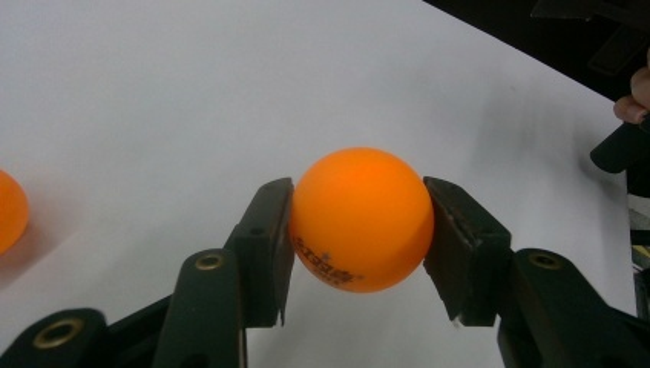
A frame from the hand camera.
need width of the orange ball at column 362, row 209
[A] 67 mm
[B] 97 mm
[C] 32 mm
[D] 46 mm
[C]
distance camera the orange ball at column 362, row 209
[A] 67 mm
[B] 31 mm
[A]
